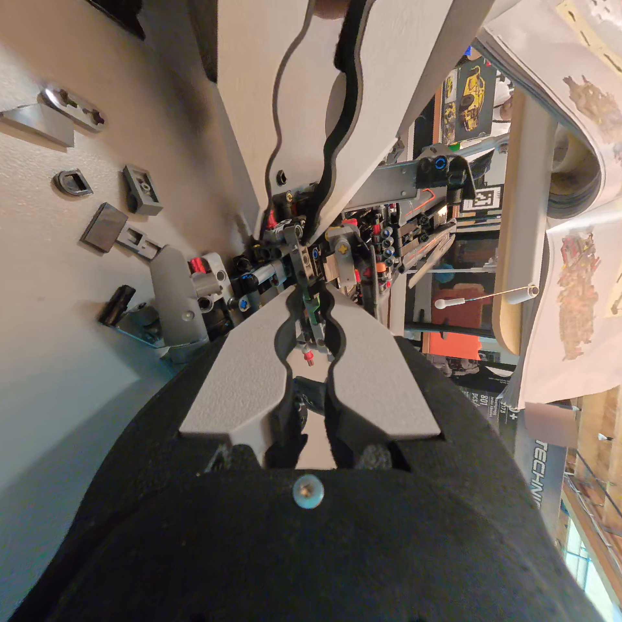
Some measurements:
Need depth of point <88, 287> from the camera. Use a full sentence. From the lens, point <88, 287> is about 9.1 cm away.
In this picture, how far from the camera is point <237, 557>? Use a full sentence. From the viewpoint of this photo, point <237, 557> is 4.1 cm away.
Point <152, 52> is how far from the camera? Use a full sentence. The picture puts point <152, 52> at a depth of 10.4 cm.
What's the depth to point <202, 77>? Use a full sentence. As far as I can tell, point <202, 77> is 12.4 cm from the camera.
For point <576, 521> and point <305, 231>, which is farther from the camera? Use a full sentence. Of point <576, 521> and point <305, 231>, the one farther from the camera is point <576, 521>.
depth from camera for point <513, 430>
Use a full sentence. The distance between the lens and point <513, 430> is 40.1 cm.
